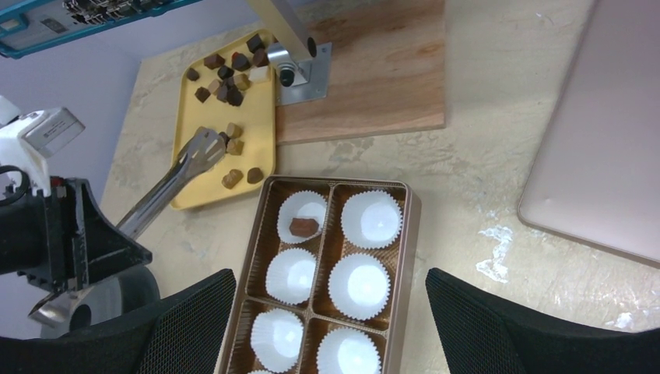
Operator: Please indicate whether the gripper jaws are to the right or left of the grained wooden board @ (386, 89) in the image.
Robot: Left
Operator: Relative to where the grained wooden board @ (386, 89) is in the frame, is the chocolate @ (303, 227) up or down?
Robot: Down
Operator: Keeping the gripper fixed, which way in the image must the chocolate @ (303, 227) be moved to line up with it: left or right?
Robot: Right
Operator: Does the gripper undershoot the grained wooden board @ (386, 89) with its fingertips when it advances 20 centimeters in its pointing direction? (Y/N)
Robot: Y
